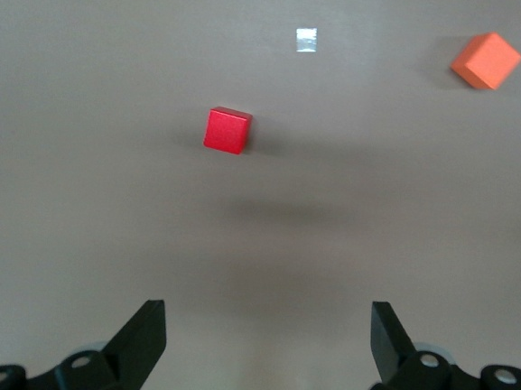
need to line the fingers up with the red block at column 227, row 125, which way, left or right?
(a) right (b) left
b

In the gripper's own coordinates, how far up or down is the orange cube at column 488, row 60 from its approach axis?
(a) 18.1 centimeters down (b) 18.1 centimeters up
b

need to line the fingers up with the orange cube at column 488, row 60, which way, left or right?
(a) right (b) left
a

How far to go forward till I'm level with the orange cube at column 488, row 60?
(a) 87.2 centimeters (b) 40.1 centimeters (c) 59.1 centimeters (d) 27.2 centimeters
d

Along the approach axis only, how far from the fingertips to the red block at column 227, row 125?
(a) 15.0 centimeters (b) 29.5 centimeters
b

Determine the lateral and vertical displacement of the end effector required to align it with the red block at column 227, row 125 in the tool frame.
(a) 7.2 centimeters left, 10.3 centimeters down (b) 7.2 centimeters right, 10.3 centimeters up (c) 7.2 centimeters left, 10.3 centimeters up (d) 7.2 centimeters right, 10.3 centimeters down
c

